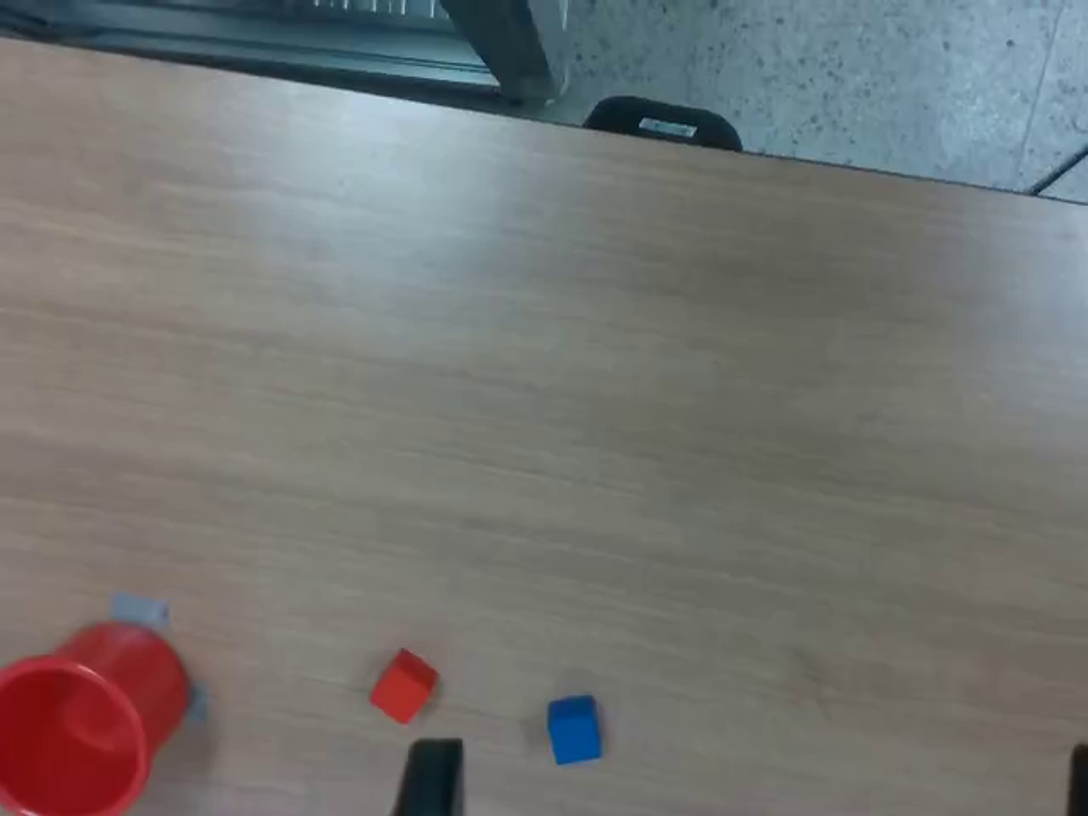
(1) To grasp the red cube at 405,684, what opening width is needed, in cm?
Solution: Edge to edge, the red cube at 405,684 spans 2.8cm.
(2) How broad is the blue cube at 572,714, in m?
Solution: The real-world width of the blue cube at 572,714 is close to 0.028m.
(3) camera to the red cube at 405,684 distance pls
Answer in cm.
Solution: The z-distance from the camera to the red cube at 405,684 is 56.3cm.
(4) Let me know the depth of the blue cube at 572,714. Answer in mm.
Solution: Relative to the camera, the blue cube at 572,714 sits at a depth of 568mm.
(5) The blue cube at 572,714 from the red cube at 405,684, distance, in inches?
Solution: The straight-line distance between the blue cube at 572,714 and the red cube at 405,684 is 3.6in.
